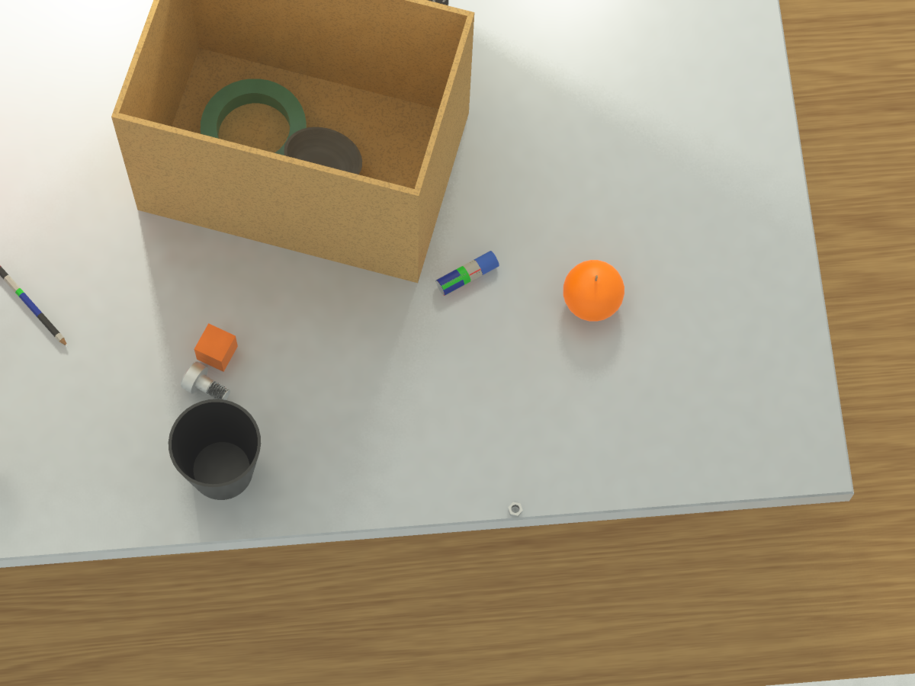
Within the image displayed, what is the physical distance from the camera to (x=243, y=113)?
2370mm

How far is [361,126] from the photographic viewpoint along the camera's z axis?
7.768 ft

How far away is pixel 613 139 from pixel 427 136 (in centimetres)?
19.5

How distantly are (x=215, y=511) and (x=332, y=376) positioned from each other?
0.593 ft

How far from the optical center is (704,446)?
2258 mm

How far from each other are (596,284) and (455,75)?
0.863 feet

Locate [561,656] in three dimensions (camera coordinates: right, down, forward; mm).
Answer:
(129, 390, 2815)

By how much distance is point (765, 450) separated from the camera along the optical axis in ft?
7.41

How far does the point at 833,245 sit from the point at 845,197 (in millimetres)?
74

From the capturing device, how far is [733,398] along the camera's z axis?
227.6 centimetres

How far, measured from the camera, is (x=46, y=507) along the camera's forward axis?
87.50 inches

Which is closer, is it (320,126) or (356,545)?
(320,126)

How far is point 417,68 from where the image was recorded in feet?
7.56

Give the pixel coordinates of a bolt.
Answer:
(203, 382)

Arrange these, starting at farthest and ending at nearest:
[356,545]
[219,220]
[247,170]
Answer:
1. [356,545]
2. [219,220]
3. [247,170]

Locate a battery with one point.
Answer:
(467,273)

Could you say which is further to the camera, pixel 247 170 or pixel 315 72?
pixel 315 72

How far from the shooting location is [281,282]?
7.576ft

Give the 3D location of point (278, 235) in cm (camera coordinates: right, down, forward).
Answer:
(-18.1, -10.9, 229.2)
